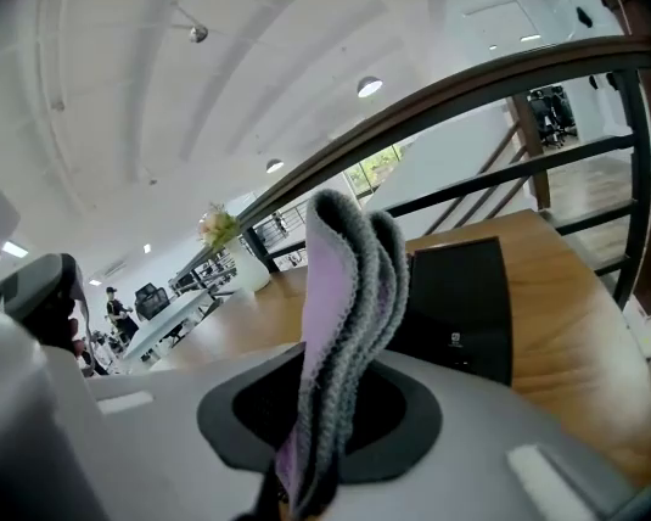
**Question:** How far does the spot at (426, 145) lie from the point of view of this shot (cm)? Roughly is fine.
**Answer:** 148 cm

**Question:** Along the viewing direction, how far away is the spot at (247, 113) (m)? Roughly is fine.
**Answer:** 3.55 m

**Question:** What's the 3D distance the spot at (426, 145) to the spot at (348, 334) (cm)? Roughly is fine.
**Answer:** 205 cm

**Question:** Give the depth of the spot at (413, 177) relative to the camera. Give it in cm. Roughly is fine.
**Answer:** 163 cm

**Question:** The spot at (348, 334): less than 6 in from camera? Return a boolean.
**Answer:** true

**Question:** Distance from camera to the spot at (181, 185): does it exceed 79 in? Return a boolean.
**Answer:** true

